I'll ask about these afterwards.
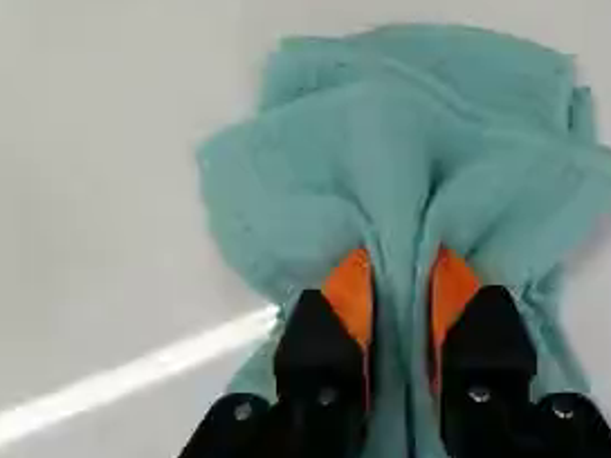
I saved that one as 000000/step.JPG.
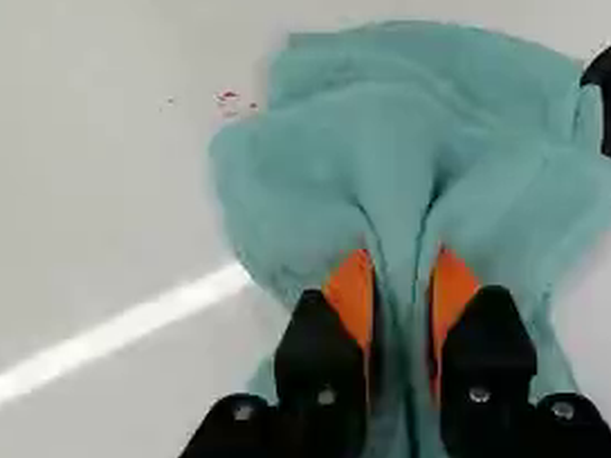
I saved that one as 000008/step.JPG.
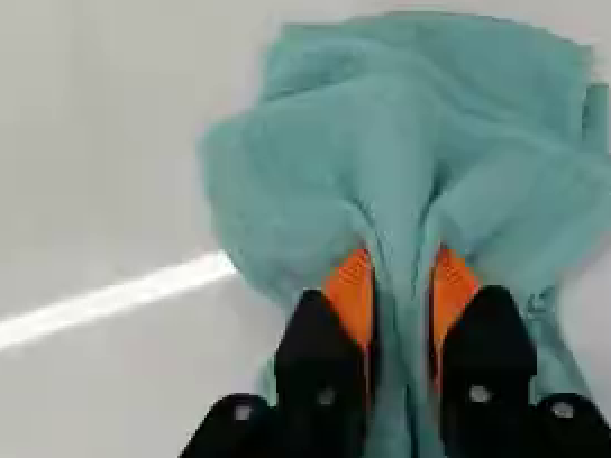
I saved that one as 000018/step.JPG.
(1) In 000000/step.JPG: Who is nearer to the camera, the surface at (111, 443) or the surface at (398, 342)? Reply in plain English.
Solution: That would be the surface at (398, 342).
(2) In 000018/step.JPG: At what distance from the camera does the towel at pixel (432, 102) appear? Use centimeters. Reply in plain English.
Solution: 18.1 centimetres or so.
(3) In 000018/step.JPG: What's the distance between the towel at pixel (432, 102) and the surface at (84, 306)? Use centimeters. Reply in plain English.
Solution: Somewhere around 15.8 centimetres.
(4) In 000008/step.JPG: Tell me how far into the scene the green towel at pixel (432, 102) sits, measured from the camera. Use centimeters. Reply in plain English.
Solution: 18.6 centimetres or so.
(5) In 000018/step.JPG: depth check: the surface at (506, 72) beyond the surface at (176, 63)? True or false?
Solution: false
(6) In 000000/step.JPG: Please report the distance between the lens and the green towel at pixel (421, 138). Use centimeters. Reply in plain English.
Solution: That's 17.6 centimetres.
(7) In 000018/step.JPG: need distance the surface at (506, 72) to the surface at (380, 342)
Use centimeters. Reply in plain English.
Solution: Estimated: 11.3 centimetres.
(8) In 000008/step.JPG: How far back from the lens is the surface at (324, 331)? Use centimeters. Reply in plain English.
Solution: I'd say 13.6 centimetres.
